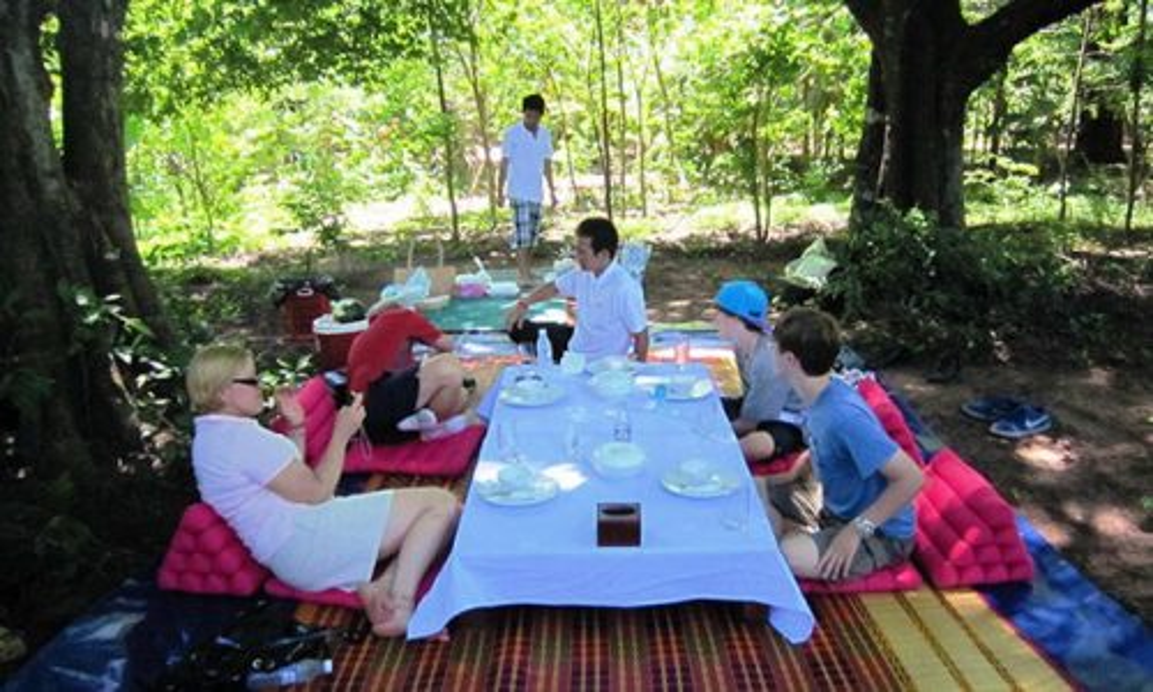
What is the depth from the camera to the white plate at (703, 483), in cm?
313.5
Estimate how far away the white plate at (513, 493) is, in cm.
311.3
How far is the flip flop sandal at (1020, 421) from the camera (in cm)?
535.5
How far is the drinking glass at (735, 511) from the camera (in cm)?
304.3
